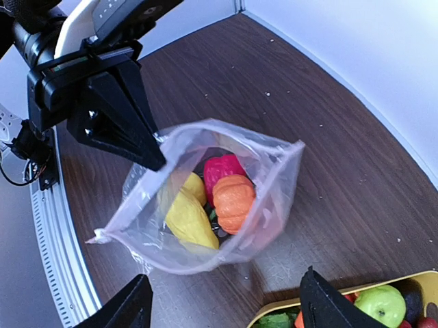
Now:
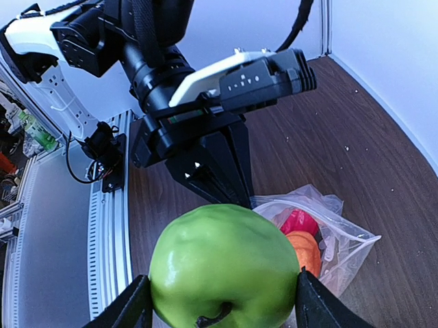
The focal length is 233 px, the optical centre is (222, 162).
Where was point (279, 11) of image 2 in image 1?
out of view
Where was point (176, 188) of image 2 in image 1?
[107, 166]
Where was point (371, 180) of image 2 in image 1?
[298, 119]
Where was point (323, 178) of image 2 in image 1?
[247, 126]
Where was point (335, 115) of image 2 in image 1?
[252, 65]
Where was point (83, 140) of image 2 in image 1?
[10, 142]
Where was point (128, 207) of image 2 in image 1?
[67, 198]
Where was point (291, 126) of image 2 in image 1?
[208, 83]
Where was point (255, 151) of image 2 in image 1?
[176, 113]
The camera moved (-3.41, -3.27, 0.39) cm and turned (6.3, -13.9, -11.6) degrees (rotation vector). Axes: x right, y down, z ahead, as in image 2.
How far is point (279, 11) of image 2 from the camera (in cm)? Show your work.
Match in image 1: out of view, so can't triangulate
Depth by eye ≈ 59.0 cm
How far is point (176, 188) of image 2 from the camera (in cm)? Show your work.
Match in image 1: (107, 166)
Lens distortion: too large to triangulate
Depth by eye ≈ 51.9 cm
